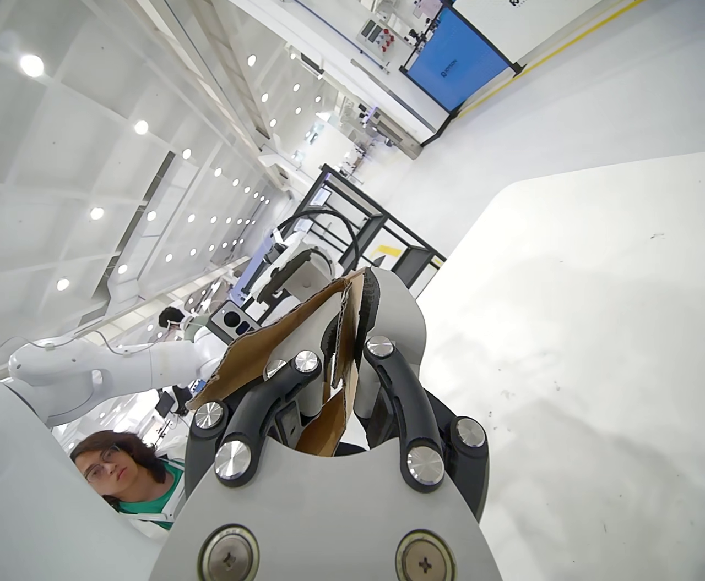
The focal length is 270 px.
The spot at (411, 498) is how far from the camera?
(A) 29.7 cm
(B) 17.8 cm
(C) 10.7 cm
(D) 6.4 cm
(D) 6.4 cm
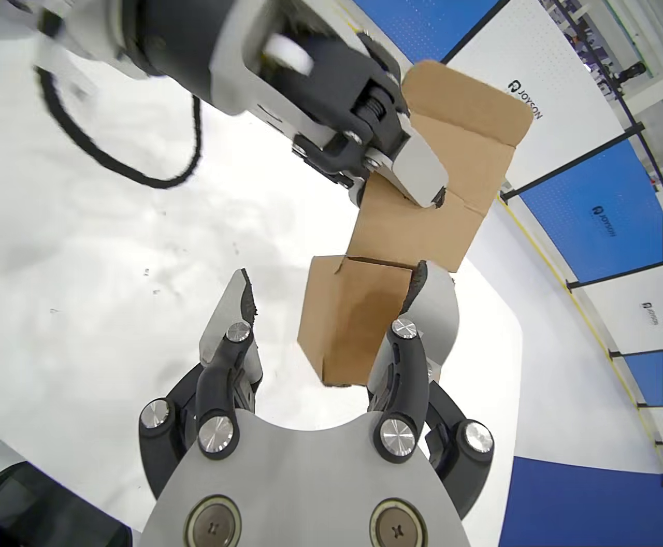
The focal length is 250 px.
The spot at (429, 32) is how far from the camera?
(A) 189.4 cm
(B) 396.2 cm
(A) 189.4 cm
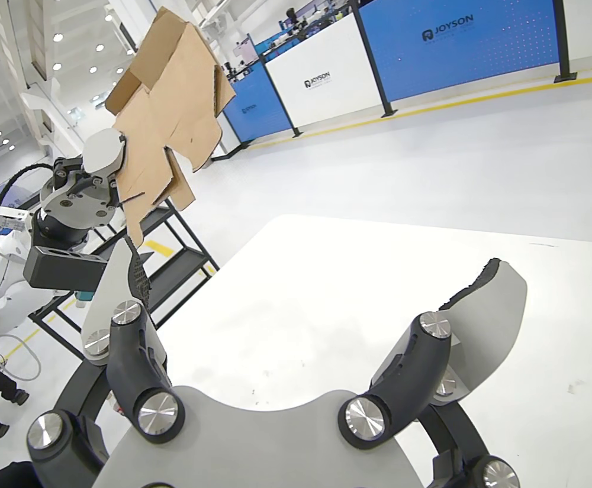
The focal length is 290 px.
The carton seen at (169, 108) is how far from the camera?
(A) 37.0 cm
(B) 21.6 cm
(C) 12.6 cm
(B) 21.6 cm
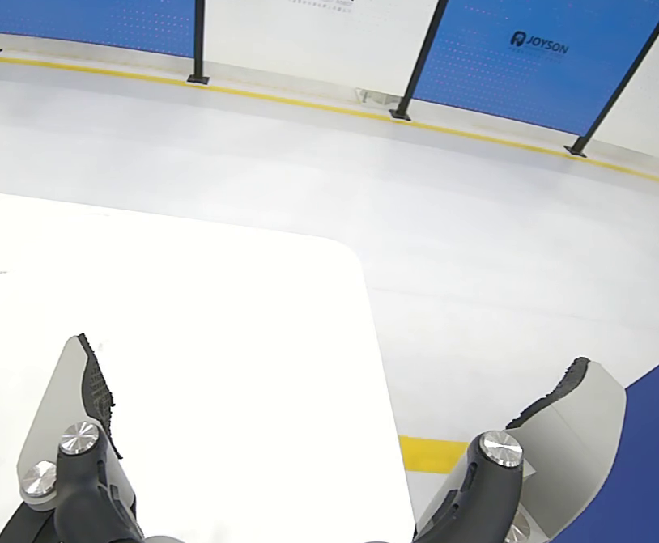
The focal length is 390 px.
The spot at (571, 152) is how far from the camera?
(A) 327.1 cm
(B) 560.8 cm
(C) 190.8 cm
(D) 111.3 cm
(A) 327.1 cm
